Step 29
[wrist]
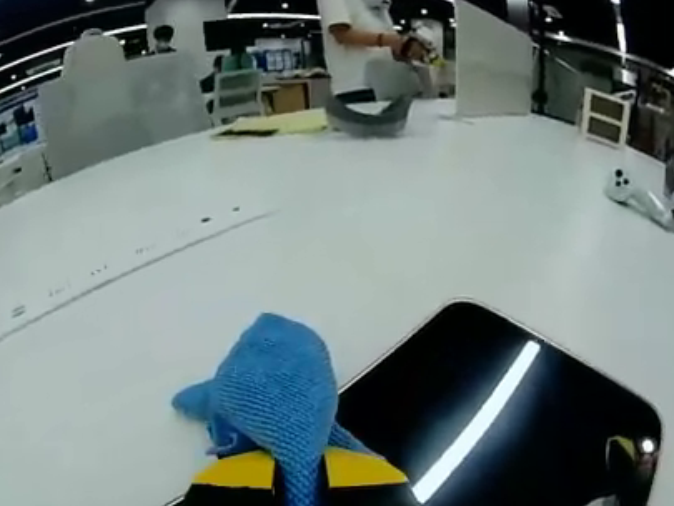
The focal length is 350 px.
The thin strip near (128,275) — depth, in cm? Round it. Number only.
25
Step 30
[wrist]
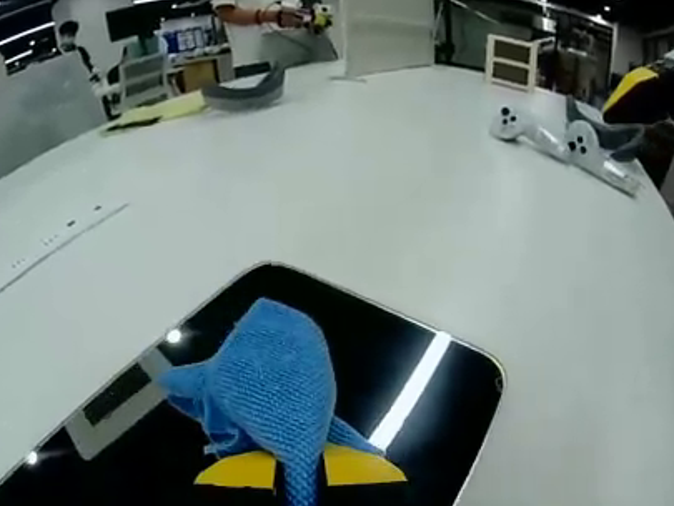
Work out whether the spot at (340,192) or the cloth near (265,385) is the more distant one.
spot at (340,192)
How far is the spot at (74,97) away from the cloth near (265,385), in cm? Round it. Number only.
102
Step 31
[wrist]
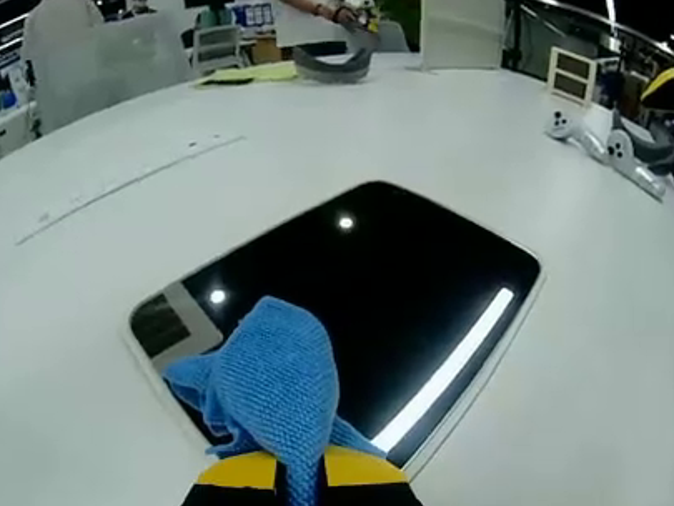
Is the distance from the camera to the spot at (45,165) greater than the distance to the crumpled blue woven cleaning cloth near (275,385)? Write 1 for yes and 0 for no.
1
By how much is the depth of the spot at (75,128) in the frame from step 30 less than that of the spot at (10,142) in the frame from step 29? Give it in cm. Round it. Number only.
314
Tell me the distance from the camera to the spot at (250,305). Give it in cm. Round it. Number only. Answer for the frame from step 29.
21
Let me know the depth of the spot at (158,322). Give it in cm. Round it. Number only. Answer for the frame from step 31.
17
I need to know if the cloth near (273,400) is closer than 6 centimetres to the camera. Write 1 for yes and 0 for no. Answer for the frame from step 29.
0
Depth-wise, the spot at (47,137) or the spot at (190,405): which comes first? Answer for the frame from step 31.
spot at (190,405)
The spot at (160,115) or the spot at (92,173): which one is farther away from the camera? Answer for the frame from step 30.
spot at (160,115)
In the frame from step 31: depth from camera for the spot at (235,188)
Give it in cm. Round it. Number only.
30
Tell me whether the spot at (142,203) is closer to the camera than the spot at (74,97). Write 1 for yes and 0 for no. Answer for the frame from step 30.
1
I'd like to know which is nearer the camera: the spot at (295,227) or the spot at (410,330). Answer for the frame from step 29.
spot at (410,330)
